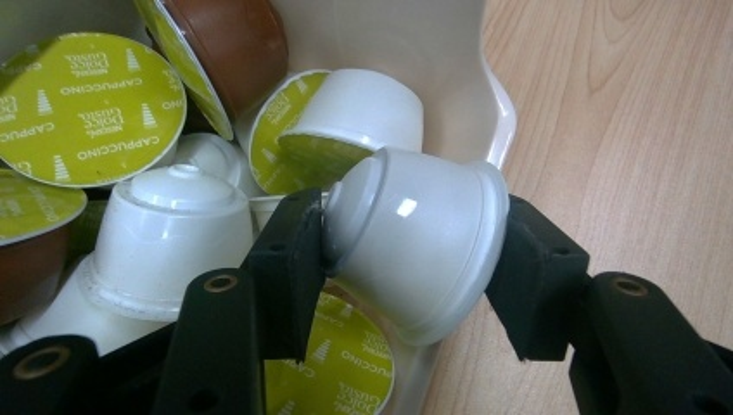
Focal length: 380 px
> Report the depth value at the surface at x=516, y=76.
7.3 in
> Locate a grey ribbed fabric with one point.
not visible
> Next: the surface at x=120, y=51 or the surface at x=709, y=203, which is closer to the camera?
the surface at x=120, y=51
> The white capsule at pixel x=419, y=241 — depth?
3.1 in
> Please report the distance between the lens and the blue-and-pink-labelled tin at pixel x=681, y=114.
no blue-and-pink-labelled tin in view
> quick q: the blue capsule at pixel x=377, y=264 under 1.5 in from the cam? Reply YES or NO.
can't see any blue capsule
